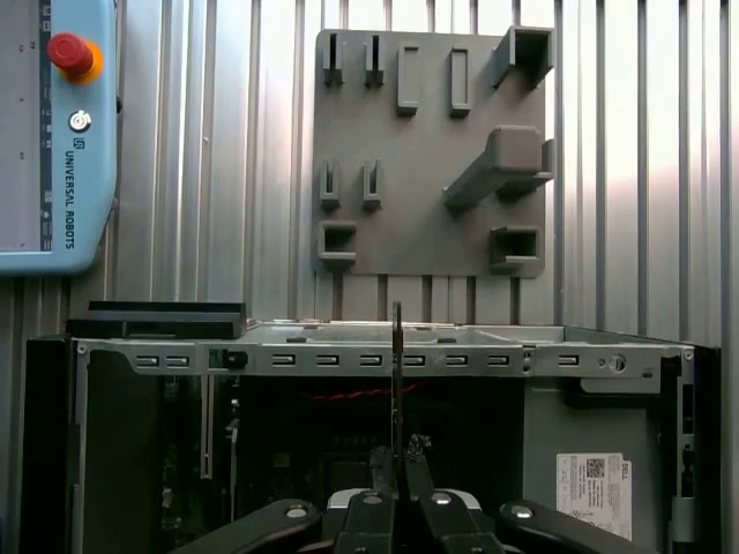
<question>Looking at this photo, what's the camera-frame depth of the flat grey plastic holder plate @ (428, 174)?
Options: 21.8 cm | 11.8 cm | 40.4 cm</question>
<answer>40.4 cm</answer>
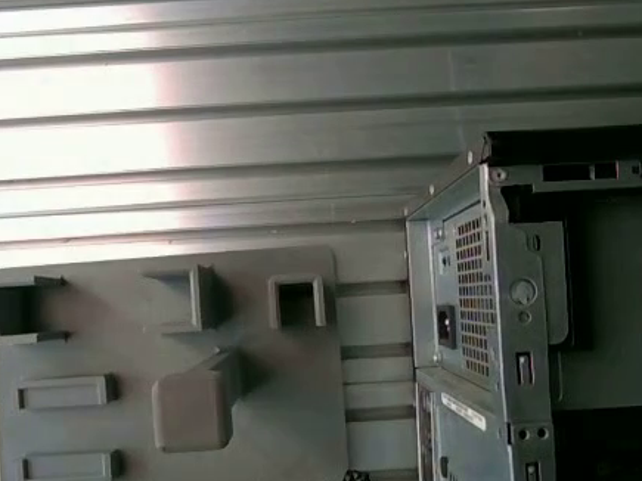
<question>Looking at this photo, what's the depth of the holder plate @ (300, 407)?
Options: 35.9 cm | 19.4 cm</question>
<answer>35.9 cm</answer>
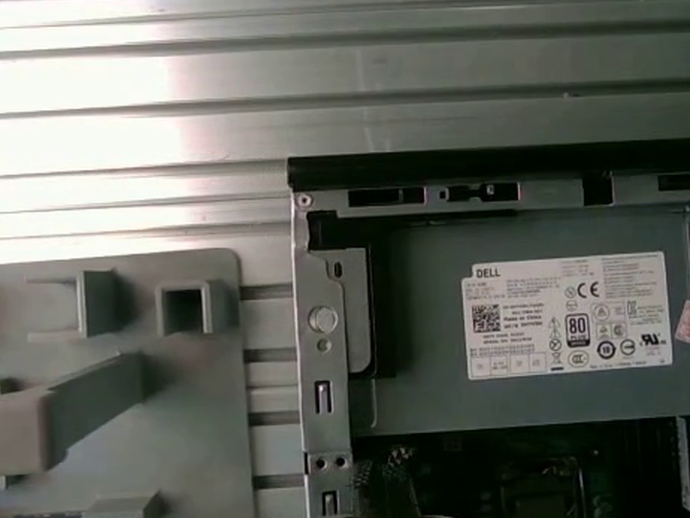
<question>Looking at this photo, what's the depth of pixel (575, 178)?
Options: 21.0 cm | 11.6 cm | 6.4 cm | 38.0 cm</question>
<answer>21.0 cm</answer>
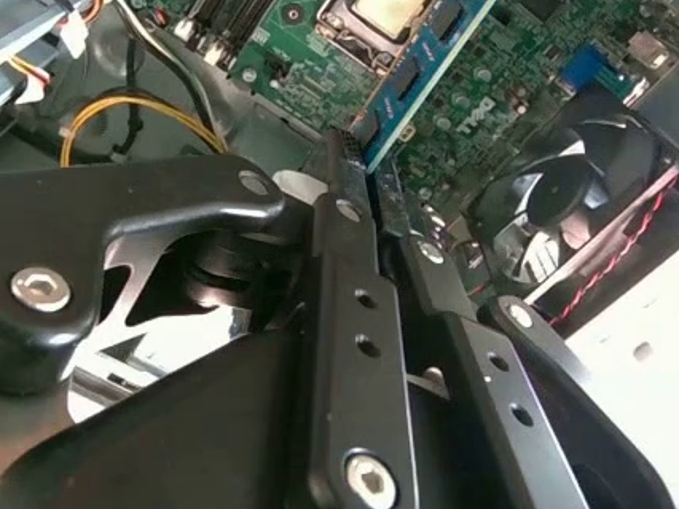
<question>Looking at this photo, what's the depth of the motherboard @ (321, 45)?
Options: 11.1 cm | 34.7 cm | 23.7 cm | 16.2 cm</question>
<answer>34.7 cm</answer>
